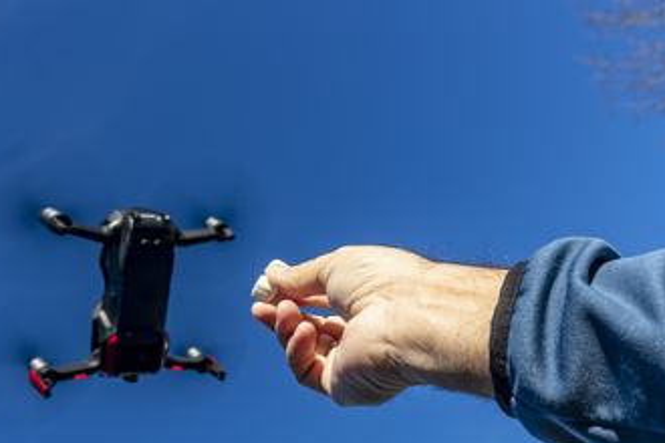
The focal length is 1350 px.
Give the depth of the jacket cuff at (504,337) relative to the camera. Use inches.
25 inches.

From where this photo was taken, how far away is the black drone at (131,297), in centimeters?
129 centimeters.

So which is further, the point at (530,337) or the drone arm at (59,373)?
The drone arm at (59,373).

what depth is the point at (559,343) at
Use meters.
0.61 meters.

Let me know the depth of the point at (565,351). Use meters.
0.61 meters.

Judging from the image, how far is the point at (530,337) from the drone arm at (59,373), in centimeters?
78 centimeters.

